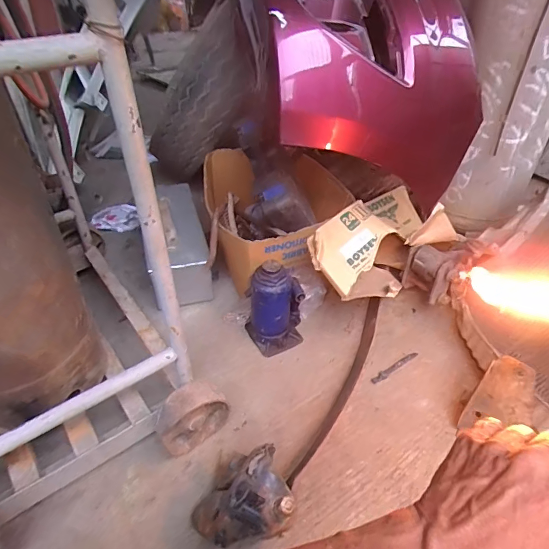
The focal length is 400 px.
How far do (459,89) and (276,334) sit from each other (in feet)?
2.270

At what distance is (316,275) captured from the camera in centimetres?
105.8

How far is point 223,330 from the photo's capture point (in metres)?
1.059

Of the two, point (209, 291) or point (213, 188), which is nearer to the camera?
point (209, 291)

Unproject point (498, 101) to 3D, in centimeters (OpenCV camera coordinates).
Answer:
(58.0, -44.8, 104.7)

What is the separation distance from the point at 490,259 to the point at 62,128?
40.97 inches

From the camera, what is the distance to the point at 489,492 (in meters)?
0.234

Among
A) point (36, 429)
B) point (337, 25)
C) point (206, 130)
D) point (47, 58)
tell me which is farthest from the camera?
point (206, 130)

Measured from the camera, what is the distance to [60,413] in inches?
24.61

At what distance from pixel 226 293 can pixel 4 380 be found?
24.36 inches

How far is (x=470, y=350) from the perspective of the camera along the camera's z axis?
96.4cm

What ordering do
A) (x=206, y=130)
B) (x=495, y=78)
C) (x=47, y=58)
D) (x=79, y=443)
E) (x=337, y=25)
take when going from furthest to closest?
(x=206, y=130) → (x=495, y=78) → (x=337, y=25) → (x=79, y=443) → (x=47, y=58)

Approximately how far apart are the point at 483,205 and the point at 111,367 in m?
1.123

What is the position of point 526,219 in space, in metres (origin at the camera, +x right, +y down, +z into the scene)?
(0.585, -0.126, 0.937)

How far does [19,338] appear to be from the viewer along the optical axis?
1.952 feet

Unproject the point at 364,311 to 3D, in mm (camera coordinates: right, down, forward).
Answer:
(248, 100, 1109)

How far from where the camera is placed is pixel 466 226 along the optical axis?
4.189ft

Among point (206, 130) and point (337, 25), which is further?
point (206, 130)

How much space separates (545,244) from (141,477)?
97.3 centimetres

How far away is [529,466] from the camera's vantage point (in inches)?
9.02

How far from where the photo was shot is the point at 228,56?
45.19 inches

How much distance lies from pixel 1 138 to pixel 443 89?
2.785 feet

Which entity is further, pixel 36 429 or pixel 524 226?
pixel 524 226
